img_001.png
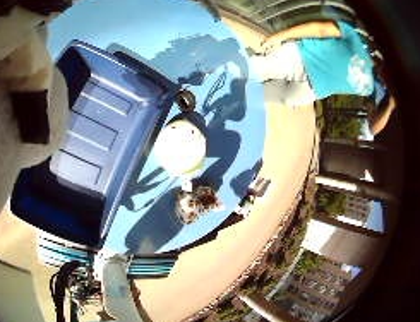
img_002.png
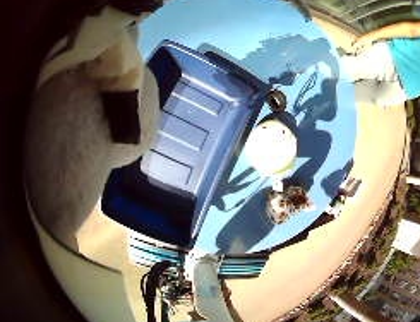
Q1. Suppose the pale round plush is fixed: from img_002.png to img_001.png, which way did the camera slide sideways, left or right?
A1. Right

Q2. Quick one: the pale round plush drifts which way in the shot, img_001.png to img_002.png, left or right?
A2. Right

